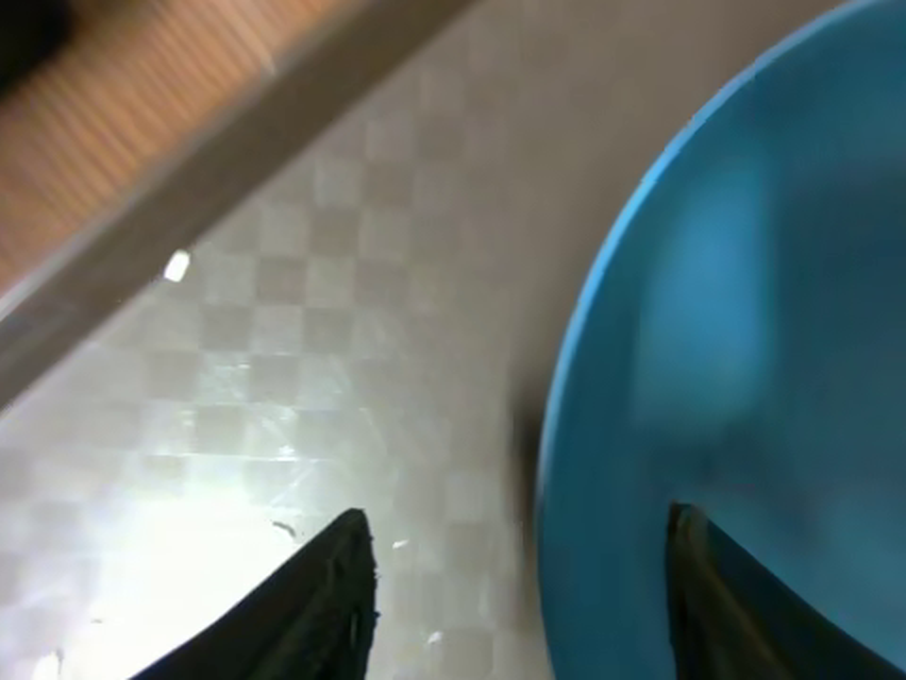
the large blue plate @ x=854, y=284 distance from fingertips - 0.11 m
the dark brown serving tray @ x=89, y=161 alignment move from the tool axis - 0.11 m to the left; 0.05 m up
fingertip approach distance the dark brown serving tray @ x=89, y=161 - 0.09 m
